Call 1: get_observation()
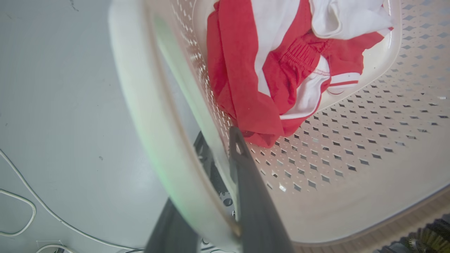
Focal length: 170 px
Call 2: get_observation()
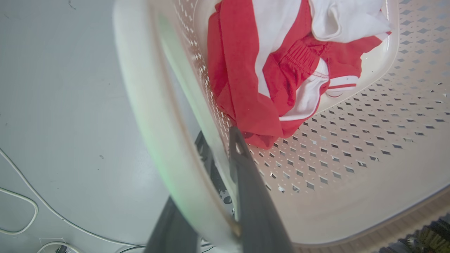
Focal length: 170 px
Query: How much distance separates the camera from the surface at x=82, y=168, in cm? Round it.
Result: About 49cm
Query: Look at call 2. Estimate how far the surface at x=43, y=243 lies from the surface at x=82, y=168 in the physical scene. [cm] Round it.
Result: About 34cm
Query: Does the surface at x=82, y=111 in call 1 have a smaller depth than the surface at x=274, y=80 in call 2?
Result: Nope
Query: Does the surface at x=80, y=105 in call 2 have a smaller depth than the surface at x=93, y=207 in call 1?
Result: Yep
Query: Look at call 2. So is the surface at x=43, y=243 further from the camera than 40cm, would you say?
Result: Yep
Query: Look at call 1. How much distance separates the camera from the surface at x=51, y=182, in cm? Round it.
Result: About 48cm
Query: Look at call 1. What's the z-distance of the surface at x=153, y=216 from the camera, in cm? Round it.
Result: About 56cm
